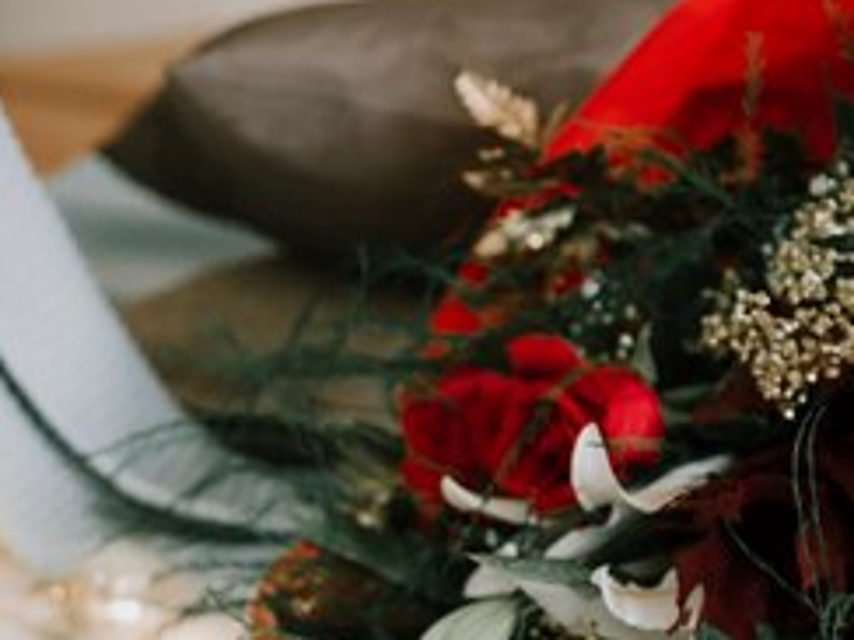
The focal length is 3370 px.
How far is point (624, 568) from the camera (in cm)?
105.3
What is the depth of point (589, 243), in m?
1.15
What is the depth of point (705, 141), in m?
1.17
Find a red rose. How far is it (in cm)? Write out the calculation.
Position in the image: (526, 424)
Edges: (404, 445), (659, 403)
Size in the image = √((659 − 404)² + (445 − 403)²) = 258 px
Physical size ≈ 8.3 cm
Depth = focal length × physical size / size in the image = 3370 × 8.3 / 258 = 108.4 cm
